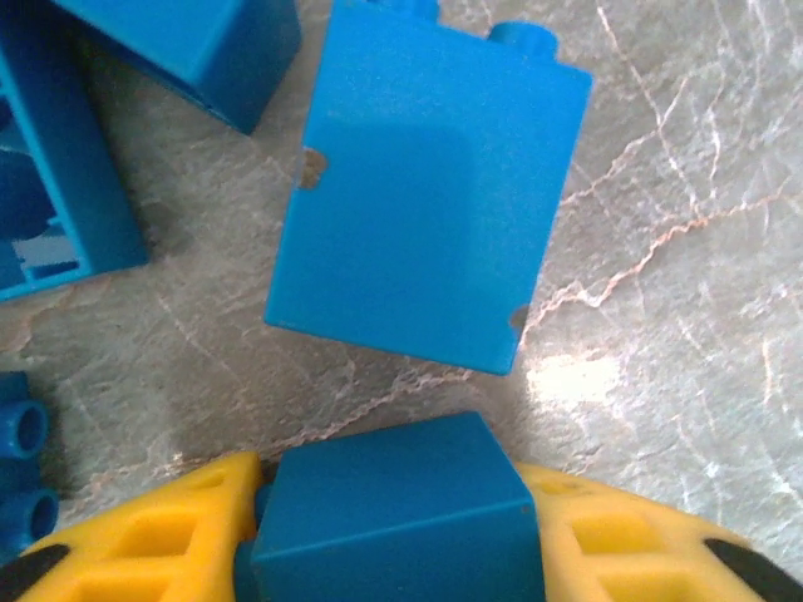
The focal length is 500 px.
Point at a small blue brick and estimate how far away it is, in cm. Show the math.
Pixel: (389, 496)
Edges: (264, 507), (535, 507)
Apparent size = 535 - 264 = 271 px
Physical size ≈ 3.8 cm
Distance = focal length * physical size / apparent size = 500 * 3.8 / 271 = 7.0 cm
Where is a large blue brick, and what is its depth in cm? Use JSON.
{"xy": [427, 190], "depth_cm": 5.8}
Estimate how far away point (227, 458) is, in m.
0.090
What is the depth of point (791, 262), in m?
0.098
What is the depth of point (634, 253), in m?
0.095
